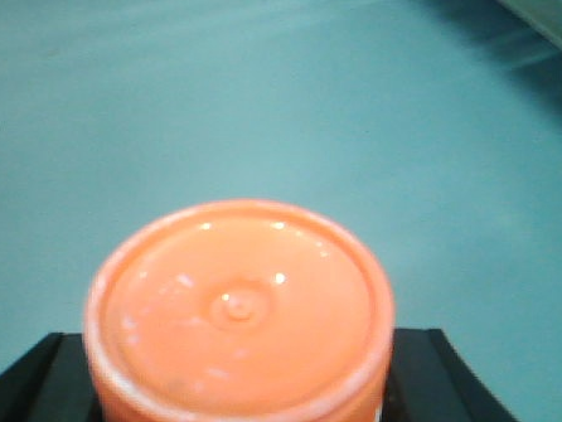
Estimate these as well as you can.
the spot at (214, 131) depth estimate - 1.68 m
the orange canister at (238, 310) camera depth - 0.10 m
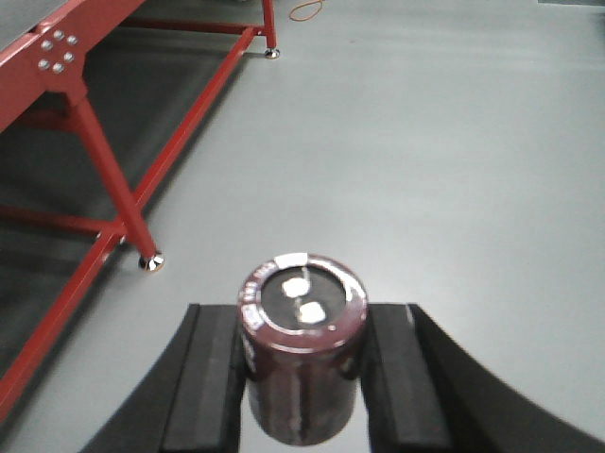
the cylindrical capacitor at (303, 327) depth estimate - 0.12 m
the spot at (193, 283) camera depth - 1.41 m
